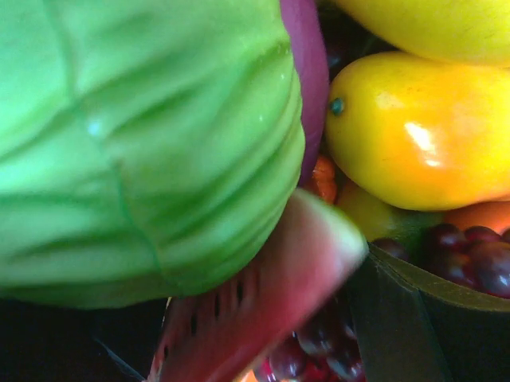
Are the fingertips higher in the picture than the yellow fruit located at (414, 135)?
No
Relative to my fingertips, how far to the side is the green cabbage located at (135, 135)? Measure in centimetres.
Left 2.1 cm
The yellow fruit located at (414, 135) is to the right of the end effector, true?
Yes
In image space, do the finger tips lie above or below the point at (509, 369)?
Above
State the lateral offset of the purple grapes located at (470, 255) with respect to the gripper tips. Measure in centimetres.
Right 7.9 cm
